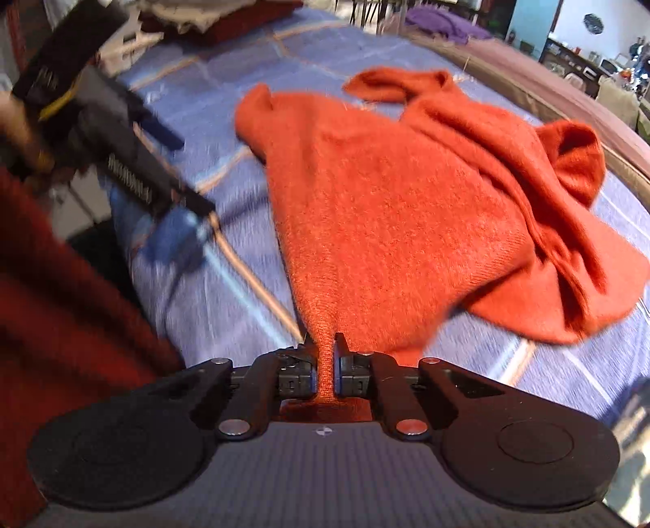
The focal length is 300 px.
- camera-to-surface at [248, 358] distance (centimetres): 17.3
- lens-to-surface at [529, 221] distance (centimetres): 22.8
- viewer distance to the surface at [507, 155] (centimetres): 23.2
